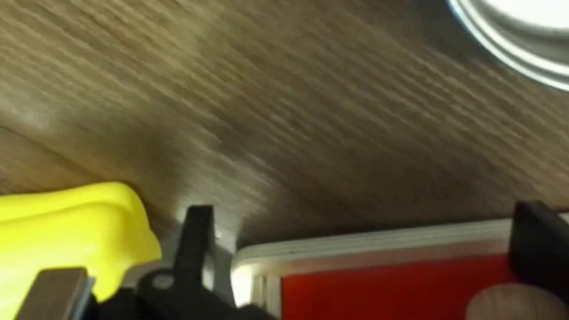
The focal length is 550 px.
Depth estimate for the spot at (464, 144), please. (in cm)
around 16.6 centimetres
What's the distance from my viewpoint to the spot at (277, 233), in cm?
around 18.3 centimetres
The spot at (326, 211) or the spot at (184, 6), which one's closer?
the spot at (184, 6)
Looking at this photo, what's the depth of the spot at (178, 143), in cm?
around 17.0 centimetres
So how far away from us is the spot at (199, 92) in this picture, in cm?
around 16.2 centimetres
